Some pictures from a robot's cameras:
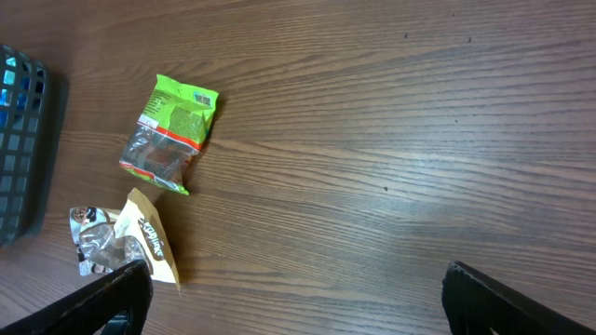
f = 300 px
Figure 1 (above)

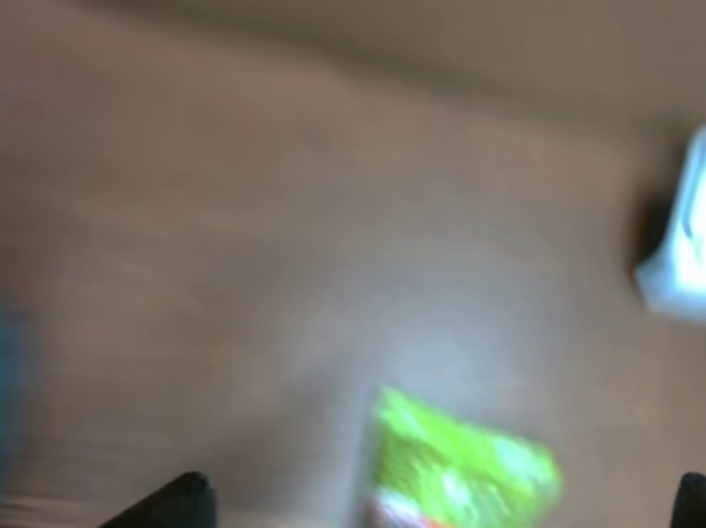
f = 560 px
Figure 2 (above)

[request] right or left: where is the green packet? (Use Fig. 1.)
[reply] Left
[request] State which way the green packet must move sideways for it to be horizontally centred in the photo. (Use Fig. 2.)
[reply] Left
